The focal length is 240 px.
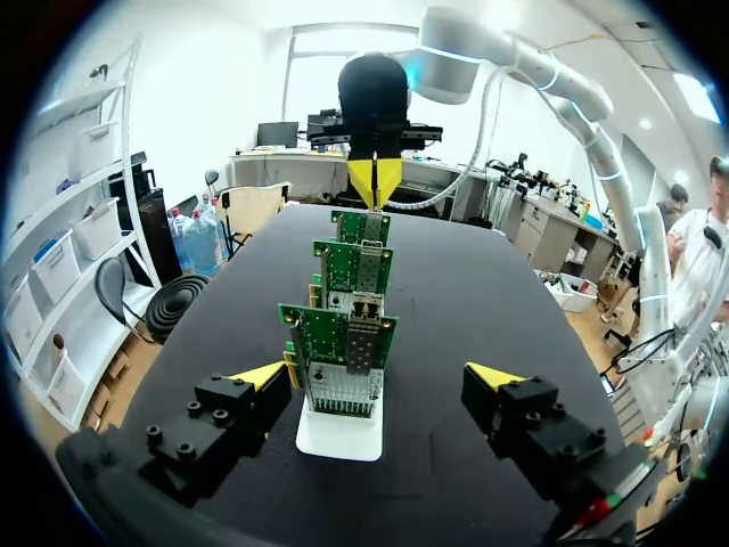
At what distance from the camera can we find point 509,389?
0.069m

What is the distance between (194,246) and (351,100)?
1.736 meters

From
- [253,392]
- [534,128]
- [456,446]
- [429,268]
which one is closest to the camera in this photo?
[253,392]

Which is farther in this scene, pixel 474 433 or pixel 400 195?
pixel 400 195

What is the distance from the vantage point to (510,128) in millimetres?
2236

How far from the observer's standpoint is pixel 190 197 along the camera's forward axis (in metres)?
1.711

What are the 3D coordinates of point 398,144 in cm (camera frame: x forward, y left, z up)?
(19.7, -2.1, 12.5)

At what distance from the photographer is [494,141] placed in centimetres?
240.1

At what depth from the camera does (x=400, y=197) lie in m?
2.583

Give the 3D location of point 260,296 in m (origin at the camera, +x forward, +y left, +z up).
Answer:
(0.337, 0.177, -0.028)

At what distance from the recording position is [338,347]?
0.137 m

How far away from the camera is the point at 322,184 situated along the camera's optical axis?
2.850m

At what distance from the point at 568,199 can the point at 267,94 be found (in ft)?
13.501

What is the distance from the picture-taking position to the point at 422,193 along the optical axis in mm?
2565

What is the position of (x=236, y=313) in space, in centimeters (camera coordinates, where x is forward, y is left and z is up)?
(29.9, 19.9, -5.1)

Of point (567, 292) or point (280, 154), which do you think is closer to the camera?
point (567, 292)

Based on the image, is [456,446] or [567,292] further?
[567,292]

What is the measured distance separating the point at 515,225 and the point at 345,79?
7.690ft

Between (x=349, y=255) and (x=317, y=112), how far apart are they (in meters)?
3.260

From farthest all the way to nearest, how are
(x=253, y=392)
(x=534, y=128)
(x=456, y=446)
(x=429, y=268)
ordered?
(x=534, y=128)
(x=429, y=268)
(x=456, y=446)
(x=253, y=392)

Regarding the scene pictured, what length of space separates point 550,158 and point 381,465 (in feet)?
11.520

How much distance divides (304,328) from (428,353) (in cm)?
20.6

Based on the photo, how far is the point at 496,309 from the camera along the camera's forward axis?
378 millimetres
